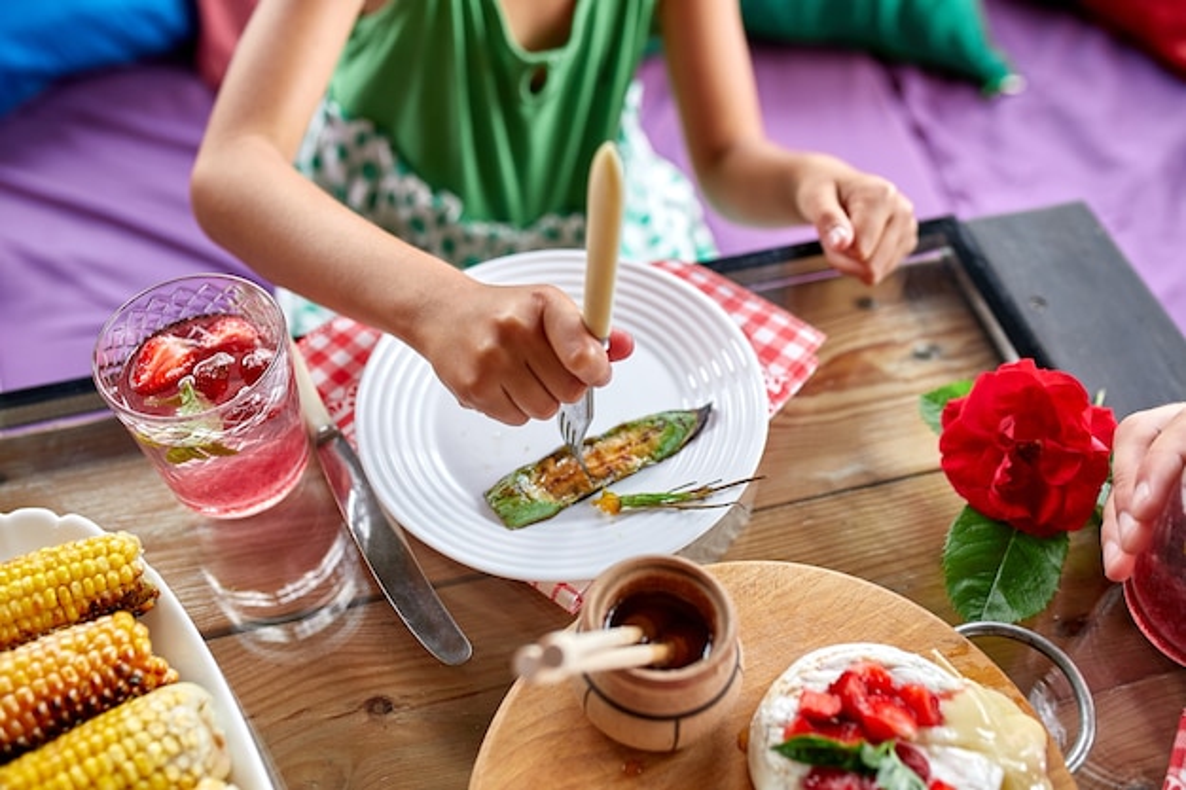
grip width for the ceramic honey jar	81 mm
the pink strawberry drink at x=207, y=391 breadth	100 mm
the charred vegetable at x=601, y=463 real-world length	138 mm
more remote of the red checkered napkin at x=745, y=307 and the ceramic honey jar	the red checkered napkin
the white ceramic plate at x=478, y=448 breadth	237 mm
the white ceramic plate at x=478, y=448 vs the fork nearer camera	the fork
